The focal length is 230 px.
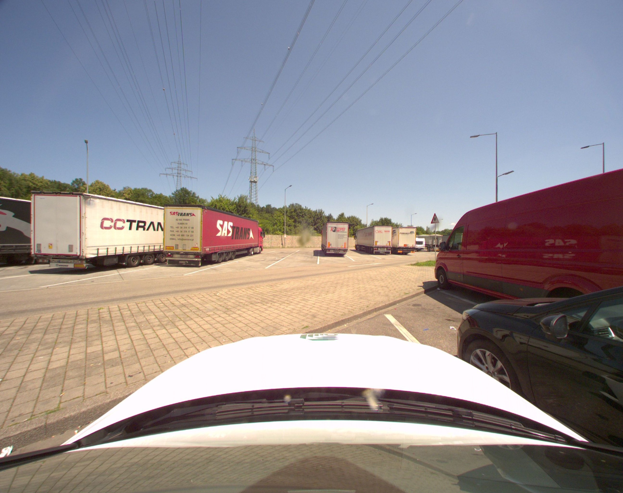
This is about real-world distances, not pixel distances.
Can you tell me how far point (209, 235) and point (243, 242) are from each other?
7446mm

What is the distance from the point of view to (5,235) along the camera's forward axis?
526 inches

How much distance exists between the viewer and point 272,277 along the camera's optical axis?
10.6 meters

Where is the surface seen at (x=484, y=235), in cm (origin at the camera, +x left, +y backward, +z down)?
(-420, -582, -24)

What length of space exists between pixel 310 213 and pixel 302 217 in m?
3.13

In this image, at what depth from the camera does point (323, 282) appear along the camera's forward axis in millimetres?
8613

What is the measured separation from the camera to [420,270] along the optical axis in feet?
40.8

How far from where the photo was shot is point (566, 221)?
12.3ft

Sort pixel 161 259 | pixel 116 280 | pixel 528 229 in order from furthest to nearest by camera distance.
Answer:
pixel 161 259 > pixel 116 280 > pixel 528 229

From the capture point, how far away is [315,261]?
68.6ft

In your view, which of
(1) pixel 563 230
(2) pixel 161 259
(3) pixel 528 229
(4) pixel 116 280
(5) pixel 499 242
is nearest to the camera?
(1) pixel 563 230

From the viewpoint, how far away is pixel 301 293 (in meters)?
6.78

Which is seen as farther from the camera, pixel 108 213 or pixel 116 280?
pixel 108 213

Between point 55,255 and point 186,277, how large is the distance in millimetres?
6787

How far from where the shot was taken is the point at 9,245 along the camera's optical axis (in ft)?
44.6

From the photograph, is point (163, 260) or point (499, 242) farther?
point (163, 260)

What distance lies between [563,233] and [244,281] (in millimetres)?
9220

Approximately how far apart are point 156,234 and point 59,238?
523 centimetres

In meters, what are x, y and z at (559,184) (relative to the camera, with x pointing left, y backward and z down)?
(-4.12, -3.93, -1.01)

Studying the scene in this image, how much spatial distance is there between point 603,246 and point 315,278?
7.54 meters

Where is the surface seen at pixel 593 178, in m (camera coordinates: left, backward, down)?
(-4.11, -3.46, -0.97)

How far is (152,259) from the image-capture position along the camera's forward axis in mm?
16252

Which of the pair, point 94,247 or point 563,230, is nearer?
point 563,230
